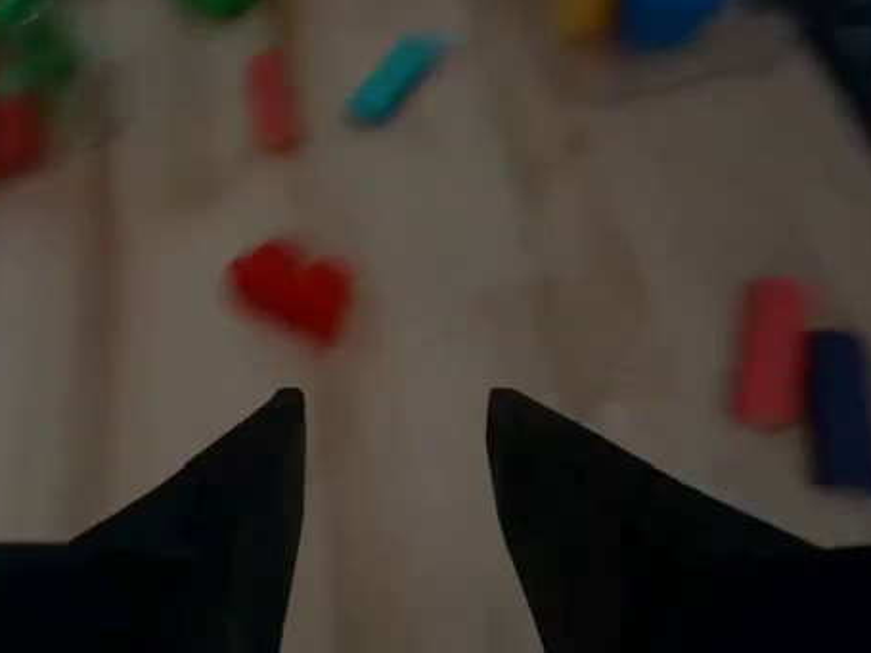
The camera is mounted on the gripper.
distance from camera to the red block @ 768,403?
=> approx. 28.6 cm
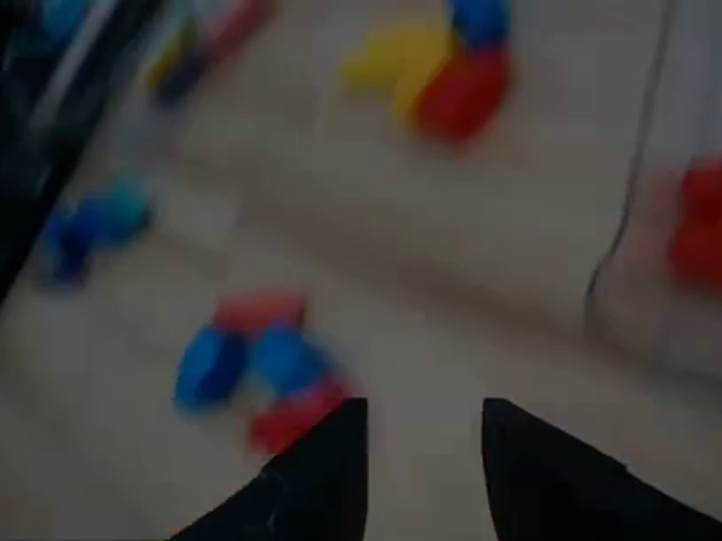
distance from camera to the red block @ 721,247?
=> approx. 24.7 cm
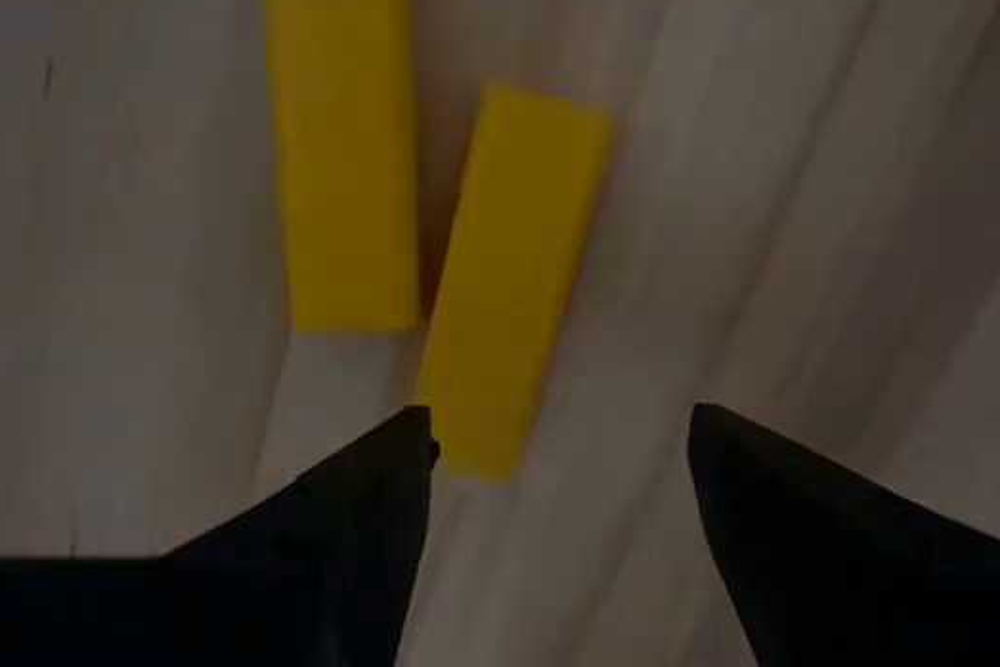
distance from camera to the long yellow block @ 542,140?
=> approx. 10.8 cm
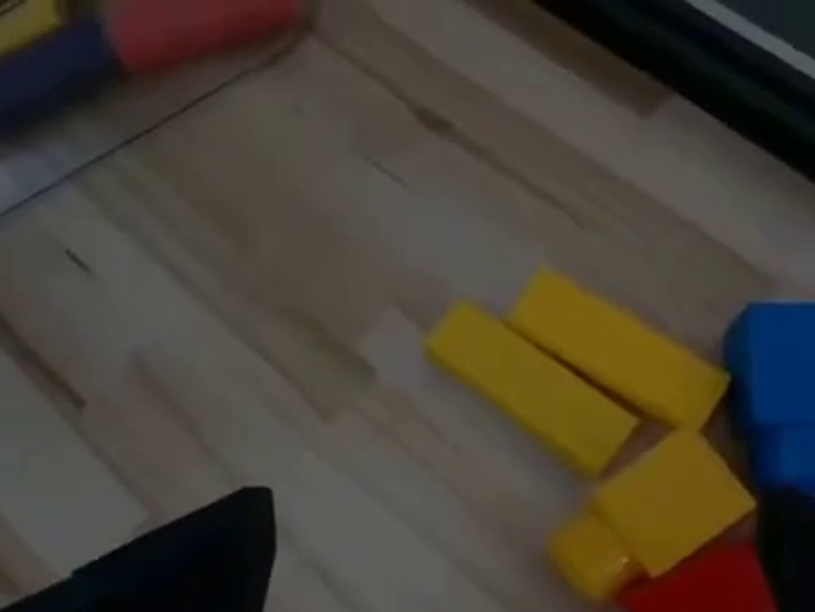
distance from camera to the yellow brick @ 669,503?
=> approx. 21.2 cm
